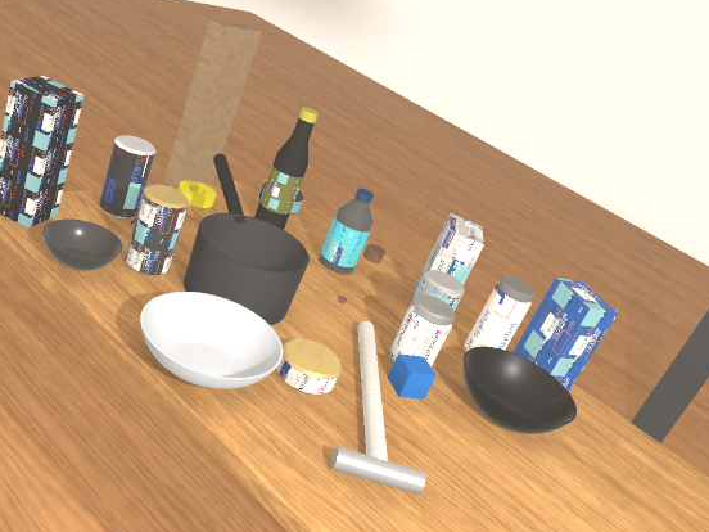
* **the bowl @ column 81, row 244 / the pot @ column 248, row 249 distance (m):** 0.26
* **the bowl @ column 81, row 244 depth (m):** 1.10
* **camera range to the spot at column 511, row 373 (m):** 1.21
